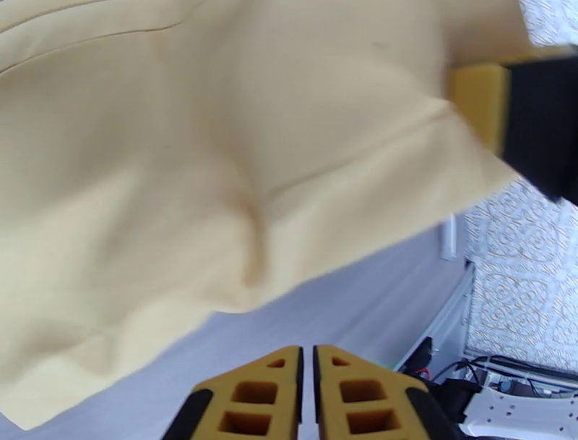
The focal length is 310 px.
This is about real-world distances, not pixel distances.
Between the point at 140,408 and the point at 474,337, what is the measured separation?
76.5 cm

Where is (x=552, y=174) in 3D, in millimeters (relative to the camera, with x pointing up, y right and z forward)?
(15, 93, 78)

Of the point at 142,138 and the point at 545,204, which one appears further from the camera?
the point at 545,204

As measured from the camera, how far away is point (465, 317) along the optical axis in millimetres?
594

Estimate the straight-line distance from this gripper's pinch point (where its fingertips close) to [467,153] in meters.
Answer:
0.111

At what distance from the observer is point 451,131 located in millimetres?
120

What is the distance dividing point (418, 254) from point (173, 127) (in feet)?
1.121

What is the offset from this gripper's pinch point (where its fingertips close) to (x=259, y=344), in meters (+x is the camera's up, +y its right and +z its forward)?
(-0.056, -0.034, 0.137)

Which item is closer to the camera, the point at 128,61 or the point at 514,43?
the point at 514,43

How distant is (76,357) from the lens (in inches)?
5.17

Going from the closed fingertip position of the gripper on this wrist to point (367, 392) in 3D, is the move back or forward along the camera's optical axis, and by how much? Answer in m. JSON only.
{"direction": "back", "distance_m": 0.021}

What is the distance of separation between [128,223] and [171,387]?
126mm

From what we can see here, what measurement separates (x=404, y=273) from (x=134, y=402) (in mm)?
332

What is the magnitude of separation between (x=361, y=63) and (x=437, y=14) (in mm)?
44

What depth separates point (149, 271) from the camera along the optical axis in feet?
0.506

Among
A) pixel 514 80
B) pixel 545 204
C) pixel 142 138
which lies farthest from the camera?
pixel 545 204

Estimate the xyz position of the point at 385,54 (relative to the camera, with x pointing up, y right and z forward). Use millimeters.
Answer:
(68, 37, 112)

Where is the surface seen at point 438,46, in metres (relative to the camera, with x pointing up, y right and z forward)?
(0.073, 0.061, 0.106)

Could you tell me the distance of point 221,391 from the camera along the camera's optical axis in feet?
0.197

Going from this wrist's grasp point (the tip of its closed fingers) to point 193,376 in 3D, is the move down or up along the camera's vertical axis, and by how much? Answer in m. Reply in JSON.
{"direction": "down", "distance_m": 0.072}

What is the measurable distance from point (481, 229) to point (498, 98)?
542 mm

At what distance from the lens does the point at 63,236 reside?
12.1 cm

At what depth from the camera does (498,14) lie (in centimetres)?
8.2

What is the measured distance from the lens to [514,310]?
0.524m

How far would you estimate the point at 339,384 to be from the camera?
0.215ft

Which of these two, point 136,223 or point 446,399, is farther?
point 446,399

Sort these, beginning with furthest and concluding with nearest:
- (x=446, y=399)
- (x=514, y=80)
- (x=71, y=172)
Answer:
(x=446, y=399) → (x=71, y=172) → (x=514, y=80)
